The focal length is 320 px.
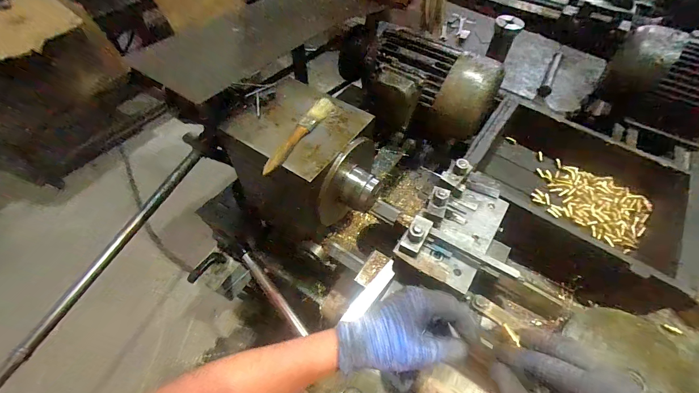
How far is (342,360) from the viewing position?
0.28 metres

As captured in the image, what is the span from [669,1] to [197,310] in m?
1.88

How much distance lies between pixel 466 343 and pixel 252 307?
123.4 cm

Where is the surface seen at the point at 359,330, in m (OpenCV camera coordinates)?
(0.010, 0.125, 0.295)

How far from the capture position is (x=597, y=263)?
604 mm

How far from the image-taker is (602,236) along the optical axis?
66.0 centimetres

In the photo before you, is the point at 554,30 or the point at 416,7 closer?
the point at 416,7

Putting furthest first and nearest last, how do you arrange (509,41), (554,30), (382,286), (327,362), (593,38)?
(554,30)
(593,38)
(509,41)
(382,286)
(327,362)

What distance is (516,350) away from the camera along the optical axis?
261 mm

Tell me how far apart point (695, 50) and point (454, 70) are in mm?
504

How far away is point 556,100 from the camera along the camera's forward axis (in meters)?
0.78

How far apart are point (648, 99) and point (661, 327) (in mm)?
479

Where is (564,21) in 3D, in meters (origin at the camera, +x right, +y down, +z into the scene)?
(0.684, -0.556, 1.007)

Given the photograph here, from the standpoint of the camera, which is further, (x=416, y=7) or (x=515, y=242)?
(x=416, y=7)

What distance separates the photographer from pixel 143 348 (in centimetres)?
122.1

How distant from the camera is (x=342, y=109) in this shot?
1.593 ft

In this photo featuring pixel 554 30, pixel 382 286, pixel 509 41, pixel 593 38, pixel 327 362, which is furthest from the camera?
pixel 554 30

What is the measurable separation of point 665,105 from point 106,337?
178.9 centimetres

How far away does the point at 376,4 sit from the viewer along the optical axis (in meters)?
0.85

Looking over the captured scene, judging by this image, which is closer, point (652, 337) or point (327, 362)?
point (327, 362)

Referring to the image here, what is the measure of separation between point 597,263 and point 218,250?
0.79 m

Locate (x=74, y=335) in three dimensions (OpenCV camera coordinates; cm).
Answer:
(-90.0, 45.4, 103.9)

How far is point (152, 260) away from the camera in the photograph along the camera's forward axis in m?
1.38
